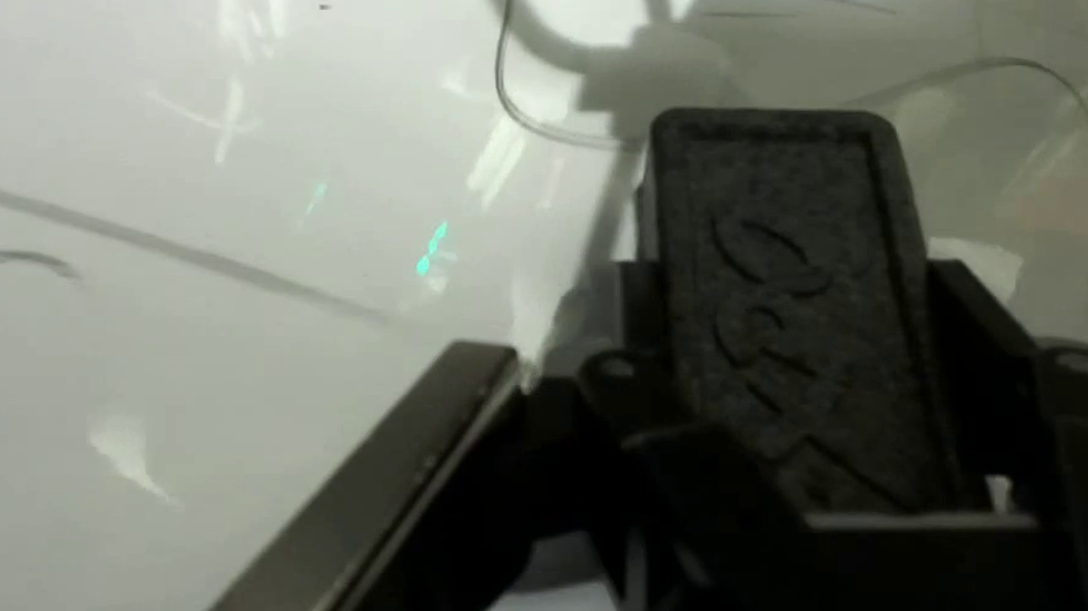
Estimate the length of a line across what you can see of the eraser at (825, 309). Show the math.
Real span ≈ 4.6 cm
Edge pixels: (669, 348), (924, 285)
Span in pixels = √((924 − 669)² + (348 − 285)²) = 263 px
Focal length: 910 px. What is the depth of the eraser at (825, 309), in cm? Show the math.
Distance from the camera = focal length × real span / span in pixels = 910 × 4.6 / 263 = 15.9 cm
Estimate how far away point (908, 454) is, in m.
0.137
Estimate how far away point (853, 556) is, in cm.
8.8
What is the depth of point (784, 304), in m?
0.151
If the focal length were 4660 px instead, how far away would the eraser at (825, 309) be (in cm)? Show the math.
Distance from the camera = focal length × real span / span in pixels = 4660 × 4.6 / 263 = 81.5 cm
